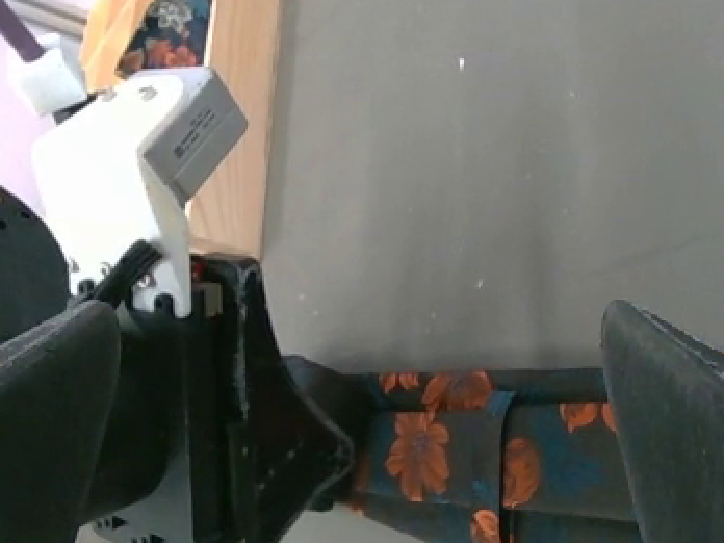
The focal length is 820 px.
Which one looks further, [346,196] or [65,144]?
[346,196]

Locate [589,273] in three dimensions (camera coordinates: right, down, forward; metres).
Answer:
(0.076, 0.000, 0.270)

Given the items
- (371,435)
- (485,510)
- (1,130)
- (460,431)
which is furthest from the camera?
(1,130)

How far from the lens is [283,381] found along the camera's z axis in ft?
0.931

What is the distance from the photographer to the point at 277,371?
280 millimetres

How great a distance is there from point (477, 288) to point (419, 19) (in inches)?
6.18

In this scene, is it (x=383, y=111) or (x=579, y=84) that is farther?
(x=383, y=111)

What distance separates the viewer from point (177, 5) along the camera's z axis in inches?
21.28

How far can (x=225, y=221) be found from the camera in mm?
491

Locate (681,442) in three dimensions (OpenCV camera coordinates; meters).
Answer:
(0.045, 0.024, 0.115)

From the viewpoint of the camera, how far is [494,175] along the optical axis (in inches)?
12.76

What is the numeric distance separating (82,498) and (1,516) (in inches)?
1.16

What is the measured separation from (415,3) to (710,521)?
0.345m

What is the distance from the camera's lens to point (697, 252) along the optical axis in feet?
0.769

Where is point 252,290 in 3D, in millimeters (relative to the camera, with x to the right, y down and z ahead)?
(-34, 6, 258)

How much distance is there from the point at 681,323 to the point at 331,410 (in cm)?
16.1

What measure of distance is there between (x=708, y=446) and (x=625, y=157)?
0.579ft

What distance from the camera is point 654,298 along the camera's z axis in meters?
0.245

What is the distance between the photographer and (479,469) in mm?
271

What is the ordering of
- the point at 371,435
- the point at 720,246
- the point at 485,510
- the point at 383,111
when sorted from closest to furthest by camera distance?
the point at 720,246
the point at 485,510
the point at 371,435
the point at 383,111

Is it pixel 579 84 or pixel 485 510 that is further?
pixel 579 84

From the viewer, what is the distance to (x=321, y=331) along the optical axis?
1.363ft

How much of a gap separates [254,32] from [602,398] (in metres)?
0.384
